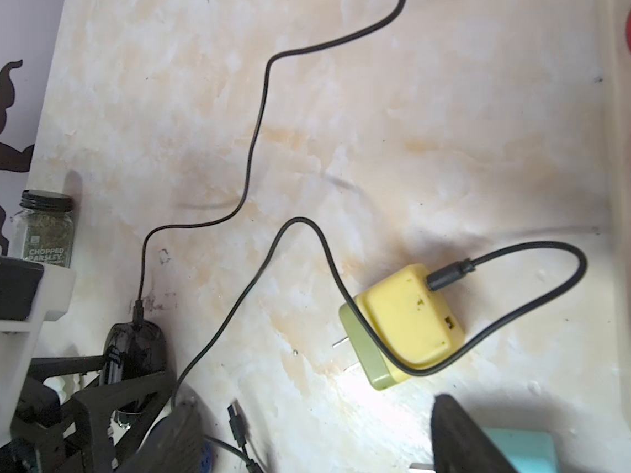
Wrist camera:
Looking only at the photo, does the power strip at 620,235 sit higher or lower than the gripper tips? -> Higher.
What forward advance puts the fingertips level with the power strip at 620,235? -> 5.0cm.
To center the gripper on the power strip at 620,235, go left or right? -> Right.
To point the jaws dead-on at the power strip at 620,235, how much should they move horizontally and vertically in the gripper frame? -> 10.6cm to the right, 2.2cm up.
